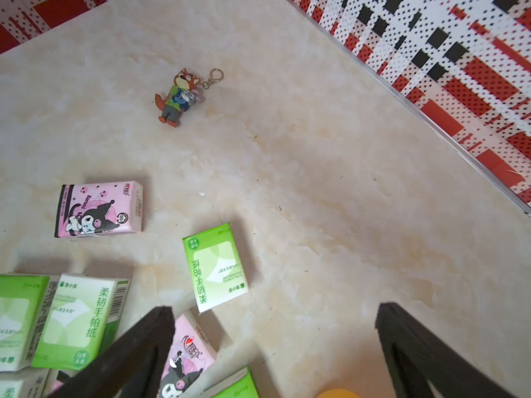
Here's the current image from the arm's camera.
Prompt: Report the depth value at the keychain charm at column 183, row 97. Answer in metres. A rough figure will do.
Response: ~0.29 m

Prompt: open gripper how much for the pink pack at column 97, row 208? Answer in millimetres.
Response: ~51 mm

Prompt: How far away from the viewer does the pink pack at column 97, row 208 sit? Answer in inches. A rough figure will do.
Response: ~9 in

